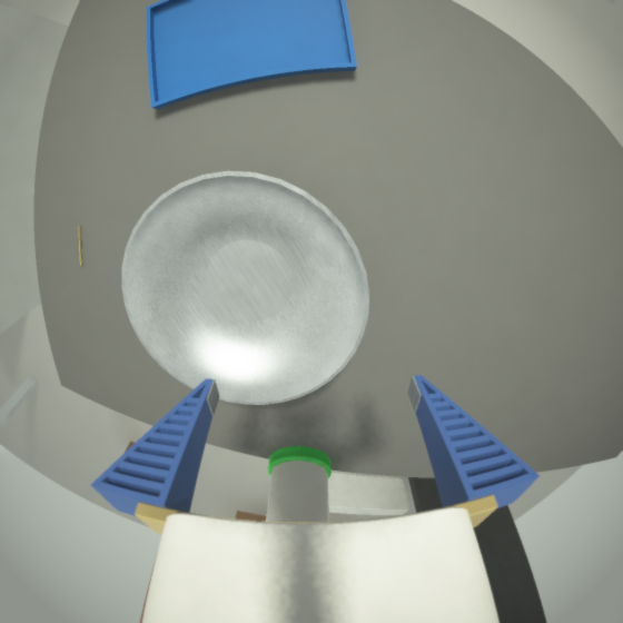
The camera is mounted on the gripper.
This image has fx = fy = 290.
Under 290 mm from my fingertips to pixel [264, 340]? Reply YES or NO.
YES
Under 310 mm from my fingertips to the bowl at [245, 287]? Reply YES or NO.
YES
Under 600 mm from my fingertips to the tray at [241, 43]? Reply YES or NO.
YES
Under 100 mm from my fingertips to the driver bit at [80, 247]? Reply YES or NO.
NO
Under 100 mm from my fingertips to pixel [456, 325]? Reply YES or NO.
NO
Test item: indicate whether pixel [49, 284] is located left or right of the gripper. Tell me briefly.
To bring the tool in line with pixel [49, 284], nudge it left.
